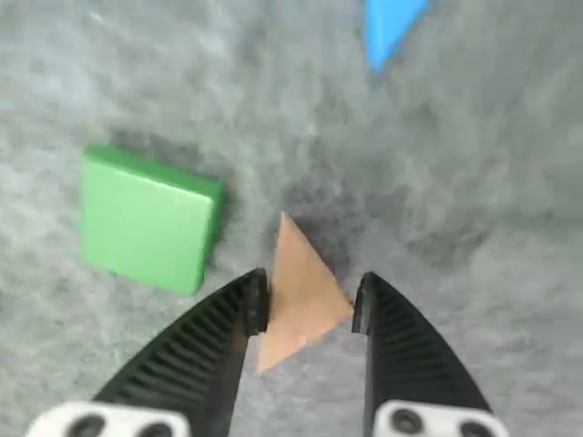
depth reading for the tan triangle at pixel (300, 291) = 11.8 centimetres
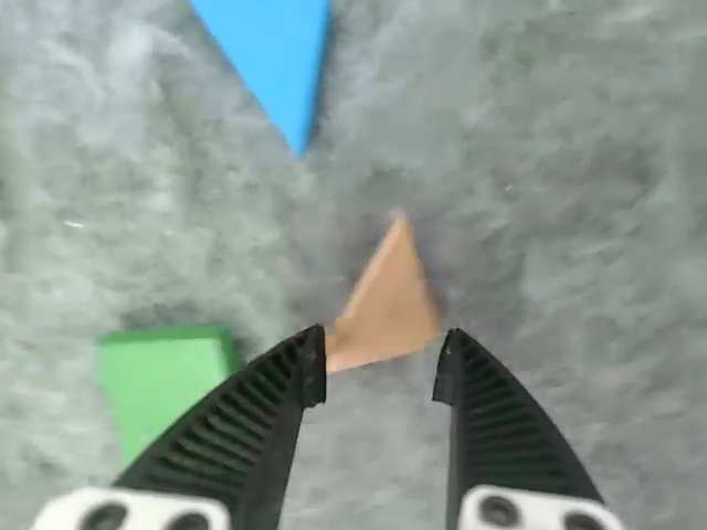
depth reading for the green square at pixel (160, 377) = 12.6 centimetres
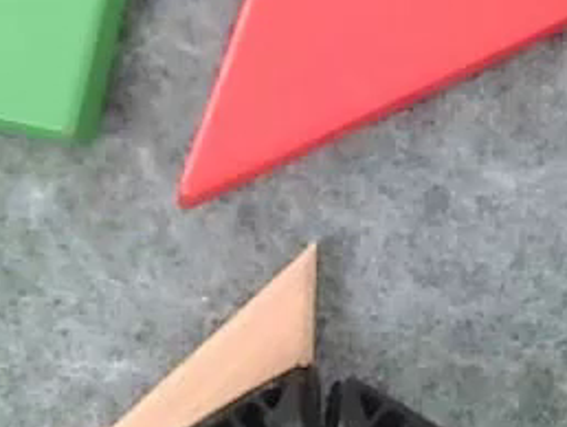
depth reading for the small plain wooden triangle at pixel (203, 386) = 12.9 centimetres
